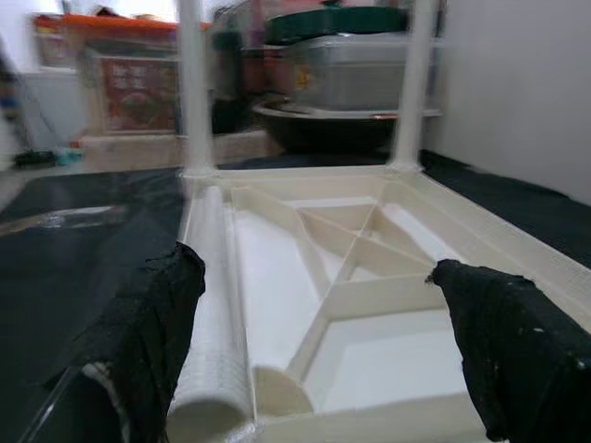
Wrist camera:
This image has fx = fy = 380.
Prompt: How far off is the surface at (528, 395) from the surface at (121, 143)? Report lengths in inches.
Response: About 39.9 in.

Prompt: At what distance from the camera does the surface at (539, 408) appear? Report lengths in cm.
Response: About 6.5 cm.

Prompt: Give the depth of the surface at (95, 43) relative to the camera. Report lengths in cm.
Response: About 87.5 cm.

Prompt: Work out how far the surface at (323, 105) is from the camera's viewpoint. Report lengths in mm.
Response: About 738 mm.

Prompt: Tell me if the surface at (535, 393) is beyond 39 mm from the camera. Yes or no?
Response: Yes.

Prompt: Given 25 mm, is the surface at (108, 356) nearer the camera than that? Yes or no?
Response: No.

